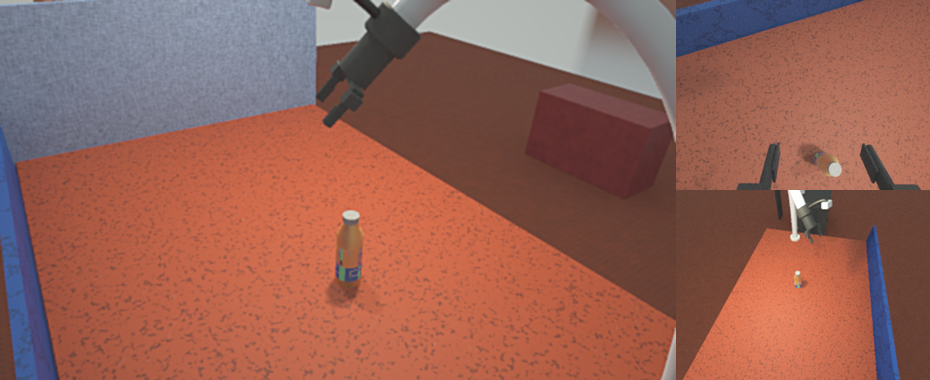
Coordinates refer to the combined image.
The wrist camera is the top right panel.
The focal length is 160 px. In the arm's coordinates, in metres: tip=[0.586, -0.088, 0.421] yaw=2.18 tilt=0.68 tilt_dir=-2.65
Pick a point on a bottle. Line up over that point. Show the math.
Bottle: at (827, 164)
Where the gripper would land, going straight down: (795, 137)
Error right in the picture ≈ 0.071 m
Error up in the picture ≈ -0.058 m
Picture right, in the arm's axes = (cos(yaw), sin(yaw)) = (cos(2.18), sin(2.18)) = (-0.572, 0.820)
Picture up, in the arm's axes = (-sin(yaw), cos(yaw)) = (-0.820, -0.572)
Move = error right × picture right + error up × picture up = 0.071 × (-0.572, 0.820) + (-0.058) × (-0.820, -0.572) = (0.007, 0.091) m
Target = tip + move = (0.586, -0.088) + (0.007, 0.091) = (0.593, 0.003) m
Distance to move = √(0.007² + 0.091²) = 0.091 m
Lined up to begin with (within 0.02 m)? 0.091 ≥ 0.02, so no
